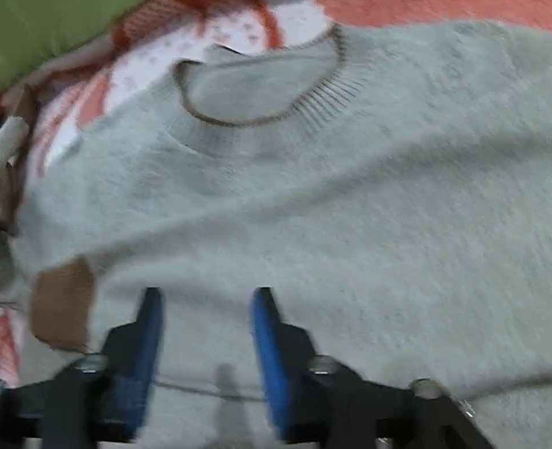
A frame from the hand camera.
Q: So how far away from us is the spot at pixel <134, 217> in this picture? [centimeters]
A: It's 25.7 cm away.
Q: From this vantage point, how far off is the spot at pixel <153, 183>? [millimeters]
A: It's 252 mm away.
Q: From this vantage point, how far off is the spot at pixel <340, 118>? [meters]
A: 0.210 m or so.
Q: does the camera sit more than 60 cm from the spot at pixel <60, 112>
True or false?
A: False
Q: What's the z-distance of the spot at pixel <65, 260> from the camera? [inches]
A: Close to 10.7 in.
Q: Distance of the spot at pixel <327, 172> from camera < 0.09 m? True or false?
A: False
